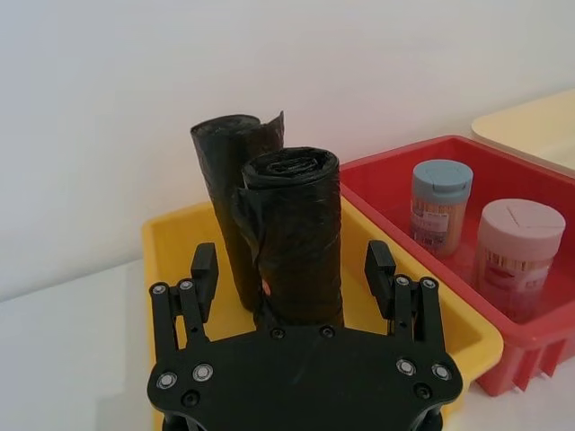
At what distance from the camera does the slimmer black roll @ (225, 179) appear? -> about 23.0 centimeters
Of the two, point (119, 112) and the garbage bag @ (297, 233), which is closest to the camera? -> the garbage bag @ (297, 233)
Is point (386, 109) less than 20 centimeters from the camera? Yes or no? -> no
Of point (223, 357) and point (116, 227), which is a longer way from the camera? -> point (116, 227)
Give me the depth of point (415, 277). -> about 22.8 centimeters
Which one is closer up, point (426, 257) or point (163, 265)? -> point (426, 257)
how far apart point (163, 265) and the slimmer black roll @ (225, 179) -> about 11.3 centimeters
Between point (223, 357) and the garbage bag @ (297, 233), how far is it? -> about 7.9 centimeters
